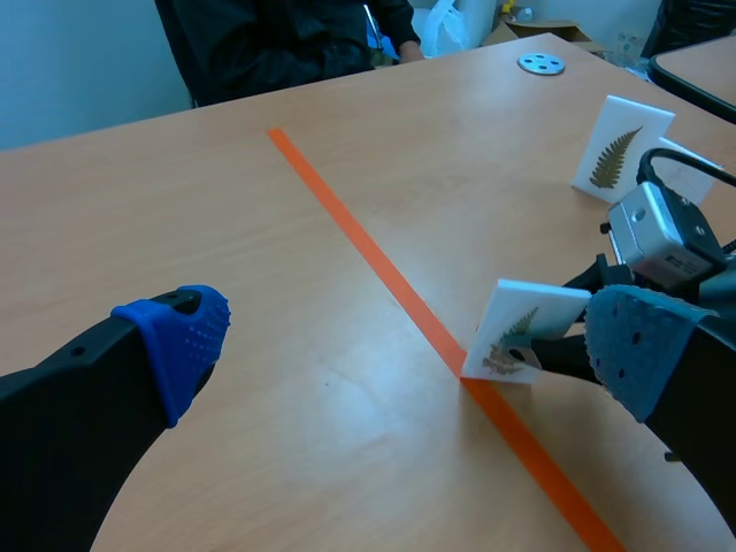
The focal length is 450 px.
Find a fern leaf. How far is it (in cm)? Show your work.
Pixel: (610, 166)
Edge pixels: (600, 188), (623, 135)
Apparent span = sqrt((623 - 600)^2 + (188 - 135)^2) = 58 px
Actual span ≈ 5.9 cm
Depth = focal length * actual span / apparent span = 450 * 5.9 / 58 = 45.8 cm
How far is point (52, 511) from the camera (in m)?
0.068
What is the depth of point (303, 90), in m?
0.625
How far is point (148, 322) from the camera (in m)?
0.086
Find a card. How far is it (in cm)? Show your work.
Pixel: (629, 127)
Edge pixels: (602, 198), (641, 105)
Apparent span = sqrt((641 - 602)^2 + (198 - 105)^2) = 101 px
Actual span ≈ 10.2 cm
Depth = focal length * actual span / apparent span = 450 * 10.2 / 101 = 45.4 cm
